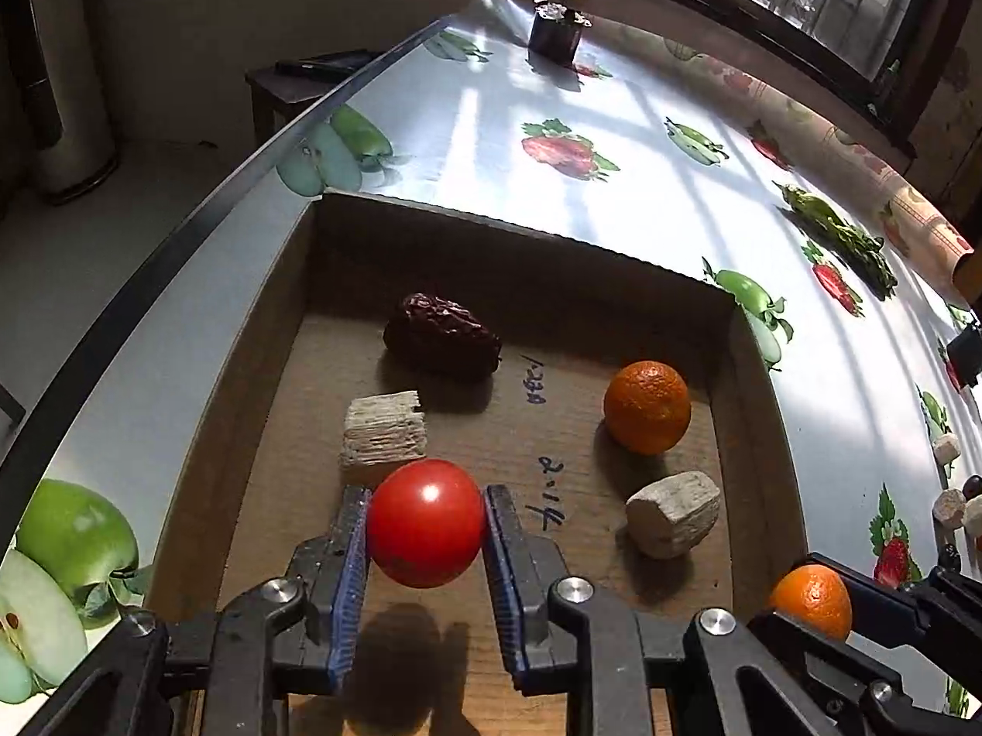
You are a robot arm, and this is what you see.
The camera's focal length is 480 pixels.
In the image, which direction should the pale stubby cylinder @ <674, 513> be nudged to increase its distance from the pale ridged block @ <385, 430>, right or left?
Right.
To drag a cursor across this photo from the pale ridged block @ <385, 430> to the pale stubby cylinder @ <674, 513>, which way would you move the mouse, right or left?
Right.
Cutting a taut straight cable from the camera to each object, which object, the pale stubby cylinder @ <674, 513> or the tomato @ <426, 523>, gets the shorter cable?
The tomato.
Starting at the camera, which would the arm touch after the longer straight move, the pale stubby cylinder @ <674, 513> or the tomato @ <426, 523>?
The pale stubby cylinder.
